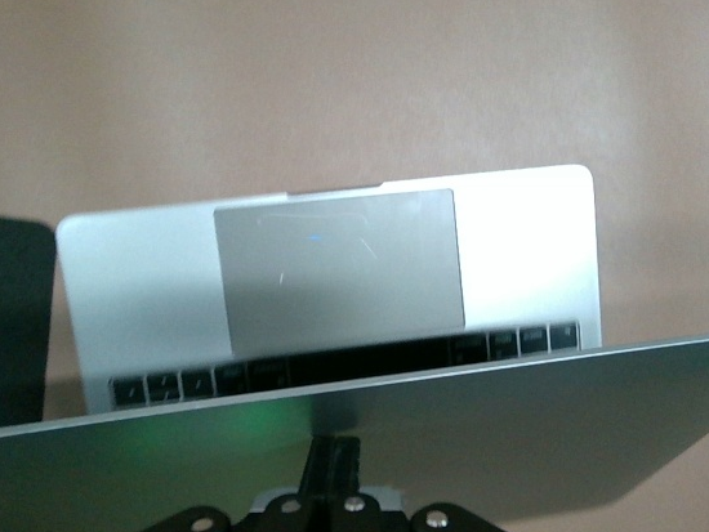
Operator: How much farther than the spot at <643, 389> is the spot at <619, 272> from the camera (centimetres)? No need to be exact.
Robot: 13 cm
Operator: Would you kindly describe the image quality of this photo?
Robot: The photo is somewhat soft and grainy, with a bright glare on the right side of the silver surface.
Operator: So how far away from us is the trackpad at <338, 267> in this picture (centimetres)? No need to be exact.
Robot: 29 cm
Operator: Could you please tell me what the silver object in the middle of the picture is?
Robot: It is a silver laptop with a large trackpad and black keys.
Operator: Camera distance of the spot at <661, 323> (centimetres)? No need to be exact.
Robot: 30 cm
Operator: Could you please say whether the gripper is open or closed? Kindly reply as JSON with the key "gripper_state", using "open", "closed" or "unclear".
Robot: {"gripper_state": "unclear"}
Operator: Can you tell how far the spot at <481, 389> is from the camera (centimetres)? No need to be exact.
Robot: 15 cm
